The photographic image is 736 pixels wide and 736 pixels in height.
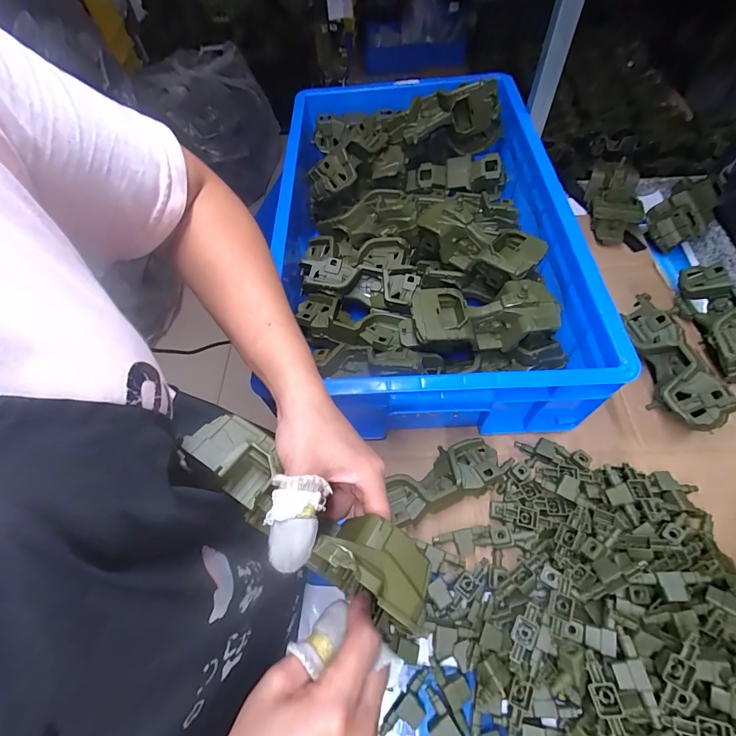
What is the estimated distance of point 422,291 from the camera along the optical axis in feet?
1.588

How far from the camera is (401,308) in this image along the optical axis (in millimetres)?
534

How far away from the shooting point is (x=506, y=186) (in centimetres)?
68.8

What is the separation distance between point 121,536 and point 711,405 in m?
0.571

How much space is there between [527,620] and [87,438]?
0.419m

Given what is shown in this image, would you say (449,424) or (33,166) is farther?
(449,424)

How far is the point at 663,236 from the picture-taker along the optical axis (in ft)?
2.033

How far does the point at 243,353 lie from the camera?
0.291 metres

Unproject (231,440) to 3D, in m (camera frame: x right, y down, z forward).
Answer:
(-0.087, 0.047, 0.248)

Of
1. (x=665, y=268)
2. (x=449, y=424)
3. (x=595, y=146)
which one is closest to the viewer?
(x=449, y=424)

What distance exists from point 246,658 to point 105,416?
0.661ft

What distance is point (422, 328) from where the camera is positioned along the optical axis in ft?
1.472

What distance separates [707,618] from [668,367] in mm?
280

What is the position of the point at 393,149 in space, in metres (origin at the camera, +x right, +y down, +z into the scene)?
(0.046, -0.390, 0.689)

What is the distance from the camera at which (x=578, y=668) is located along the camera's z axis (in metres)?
0.338

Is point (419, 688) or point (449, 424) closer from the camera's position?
point (419, 688)

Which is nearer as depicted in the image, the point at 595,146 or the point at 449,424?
the point at 449,424

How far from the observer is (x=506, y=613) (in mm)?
398

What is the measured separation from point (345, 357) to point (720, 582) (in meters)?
0.459

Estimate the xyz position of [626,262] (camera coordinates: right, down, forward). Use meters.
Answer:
(0.434, -0.177, 0.648)

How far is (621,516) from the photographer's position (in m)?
0.430

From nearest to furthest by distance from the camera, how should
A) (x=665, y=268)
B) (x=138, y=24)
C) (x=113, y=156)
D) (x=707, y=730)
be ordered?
(x=113, y=156), (x=707, y=730), (x=665, y=268), (x=138, y=24)

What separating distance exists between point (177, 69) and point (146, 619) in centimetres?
224.5
